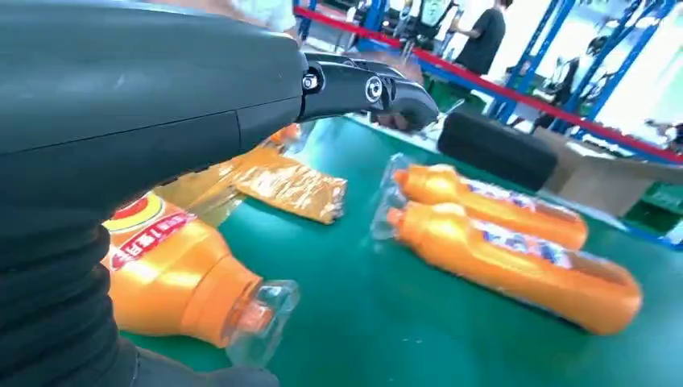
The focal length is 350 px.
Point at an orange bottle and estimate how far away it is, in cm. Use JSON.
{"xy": [558, 278], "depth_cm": 33.0}
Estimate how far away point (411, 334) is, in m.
0.296
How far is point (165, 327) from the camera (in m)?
0.208
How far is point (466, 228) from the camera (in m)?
0.348
